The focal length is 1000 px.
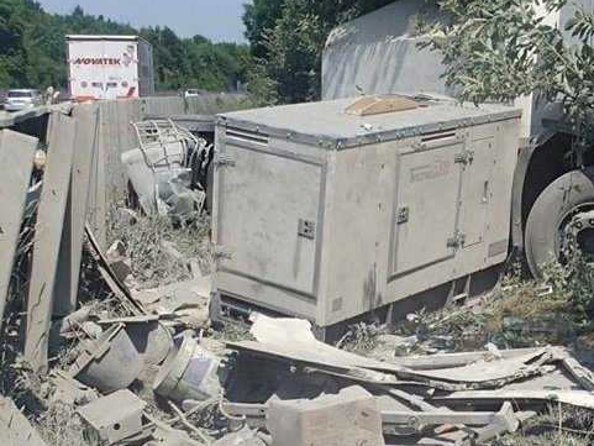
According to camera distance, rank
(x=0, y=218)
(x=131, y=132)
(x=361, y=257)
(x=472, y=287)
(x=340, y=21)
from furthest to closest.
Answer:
(x=340, y=21) > (x=131, y=132) > (x=472, y=287) > (x=361, y=257) > (x=0, y=218)

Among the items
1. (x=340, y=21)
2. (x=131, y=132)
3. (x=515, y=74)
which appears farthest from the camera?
(x=340, y=21)

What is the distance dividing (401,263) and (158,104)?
347 inches

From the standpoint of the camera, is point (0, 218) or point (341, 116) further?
point (341, 116)

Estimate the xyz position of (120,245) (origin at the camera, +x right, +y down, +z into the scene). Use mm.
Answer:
(-1638, 208, 9158)

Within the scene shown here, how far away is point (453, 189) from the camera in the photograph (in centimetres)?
769

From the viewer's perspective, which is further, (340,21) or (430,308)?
(340,21)

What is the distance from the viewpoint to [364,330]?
7000 mm

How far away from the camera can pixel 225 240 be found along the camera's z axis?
279 inches

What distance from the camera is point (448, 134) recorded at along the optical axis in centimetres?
756

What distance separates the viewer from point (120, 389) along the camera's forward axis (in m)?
5.42

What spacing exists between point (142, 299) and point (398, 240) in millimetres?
1858

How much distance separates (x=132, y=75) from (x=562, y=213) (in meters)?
19.3

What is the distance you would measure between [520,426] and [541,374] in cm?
49

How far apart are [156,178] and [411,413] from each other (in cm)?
646

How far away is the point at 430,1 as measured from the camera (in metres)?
13.2

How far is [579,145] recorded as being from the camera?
5752 millimetres

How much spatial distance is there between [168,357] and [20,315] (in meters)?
1.20

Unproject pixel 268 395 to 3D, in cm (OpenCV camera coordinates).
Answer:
(-17, 99, 579)

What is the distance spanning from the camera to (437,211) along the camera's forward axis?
756 centimetres

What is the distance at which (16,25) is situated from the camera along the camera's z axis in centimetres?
6165

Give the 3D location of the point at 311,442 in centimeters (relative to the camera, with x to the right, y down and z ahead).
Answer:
(7, 106, 489)

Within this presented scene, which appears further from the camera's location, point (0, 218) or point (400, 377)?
point (400, 377)
